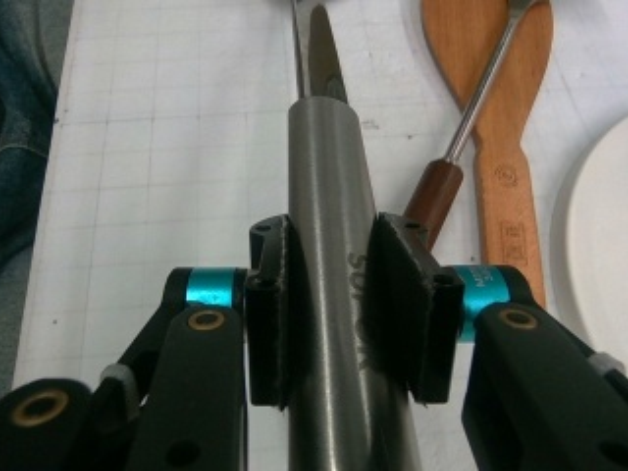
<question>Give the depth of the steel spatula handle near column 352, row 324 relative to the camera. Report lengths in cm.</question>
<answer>8.7 cm.</answer>
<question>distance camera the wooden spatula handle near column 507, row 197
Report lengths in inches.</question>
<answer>7.8 in.</answer>
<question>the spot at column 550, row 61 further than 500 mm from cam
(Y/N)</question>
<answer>N.</answer>
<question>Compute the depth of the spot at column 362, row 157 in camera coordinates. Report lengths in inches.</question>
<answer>5.7 in.</answer>
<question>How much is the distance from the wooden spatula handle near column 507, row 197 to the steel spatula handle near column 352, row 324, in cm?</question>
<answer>14.2 cm.</answer>
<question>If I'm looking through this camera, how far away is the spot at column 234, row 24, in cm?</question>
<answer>24.2 cm.</answer>
